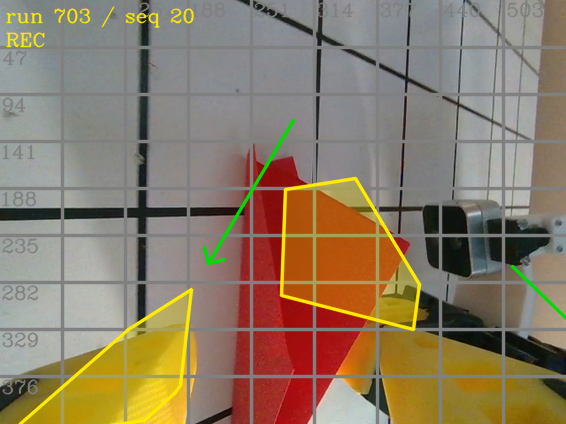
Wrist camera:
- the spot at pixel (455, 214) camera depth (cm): 19.6
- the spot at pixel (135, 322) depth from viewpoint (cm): 13.9
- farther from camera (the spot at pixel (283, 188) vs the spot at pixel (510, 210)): spot at pixel (510, 210)
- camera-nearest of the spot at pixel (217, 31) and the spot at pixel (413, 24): spot at pixel (217, 31)
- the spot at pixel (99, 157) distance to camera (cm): 12.6
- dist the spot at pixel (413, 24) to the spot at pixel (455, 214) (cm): 16.3
